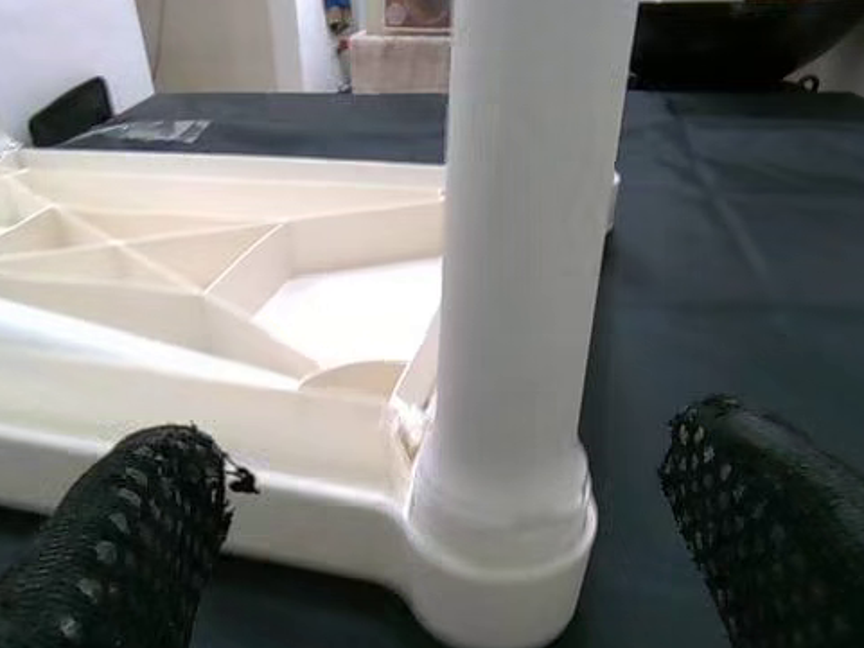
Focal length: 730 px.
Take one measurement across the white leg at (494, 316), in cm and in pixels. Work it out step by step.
Real size ≈ 2.9 cm
Endpoints: (443, 312), (590, 324)
Apparent size = √((590 - 443)² + (324 - 312)²) = 147 px
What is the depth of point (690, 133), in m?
0.606
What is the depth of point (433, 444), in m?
0.167
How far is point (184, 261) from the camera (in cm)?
35.6
